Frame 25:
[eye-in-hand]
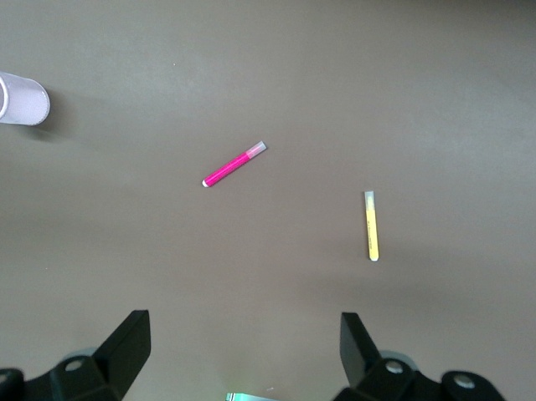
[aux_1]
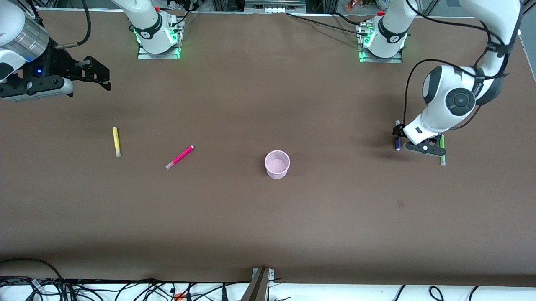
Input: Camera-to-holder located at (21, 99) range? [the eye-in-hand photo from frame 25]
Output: 51.7 centimeters
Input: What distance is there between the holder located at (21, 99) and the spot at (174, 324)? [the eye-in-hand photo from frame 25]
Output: 48.5 centimeters
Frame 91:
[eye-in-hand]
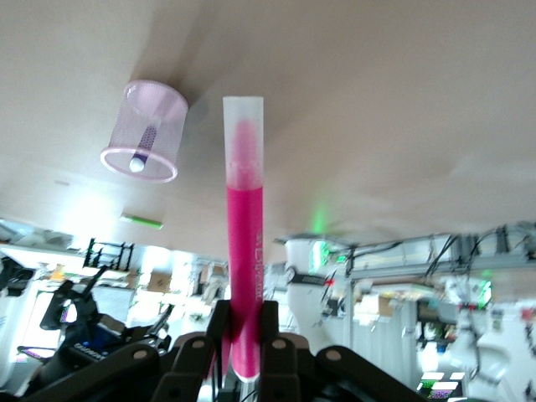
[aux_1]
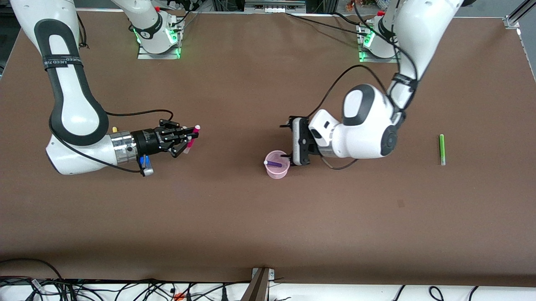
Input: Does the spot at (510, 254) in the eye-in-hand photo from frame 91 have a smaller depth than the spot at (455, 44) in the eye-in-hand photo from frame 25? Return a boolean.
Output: false
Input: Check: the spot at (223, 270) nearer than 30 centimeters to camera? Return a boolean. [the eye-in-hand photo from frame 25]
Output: false
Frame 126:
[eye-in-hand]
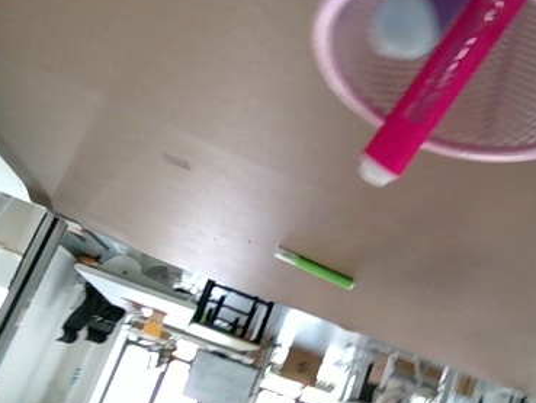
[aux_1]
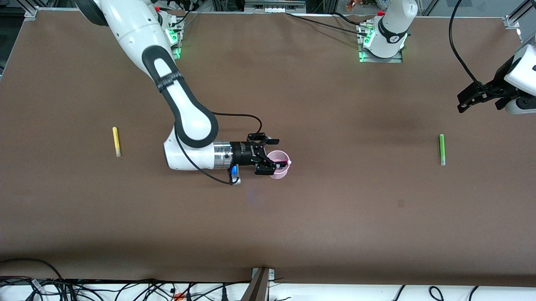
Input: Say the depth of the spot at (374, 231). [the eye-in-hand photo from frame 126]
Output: 62.1 centimeters
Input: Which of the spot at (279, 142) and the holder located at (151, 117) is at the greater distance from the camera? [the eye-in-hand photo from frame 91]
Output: the spot at (279, 142)
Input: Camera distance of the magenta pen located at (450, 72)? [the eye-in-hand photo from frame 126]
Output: 17.7 centimeters
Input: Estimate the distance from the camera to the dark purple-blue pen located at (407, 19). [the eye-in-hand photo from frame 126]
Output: 16.1 centimeters
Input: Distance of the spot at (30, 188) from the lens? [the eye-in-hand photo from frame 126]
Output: 111.8 centimeters
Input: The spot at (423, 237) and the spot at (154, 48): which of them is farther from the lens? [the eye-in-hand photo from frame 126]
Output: the spot at (423, 237)
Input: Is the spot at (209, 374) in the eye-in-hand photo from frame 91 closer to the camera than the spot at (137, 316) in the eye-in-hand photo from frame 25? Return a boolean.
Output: true
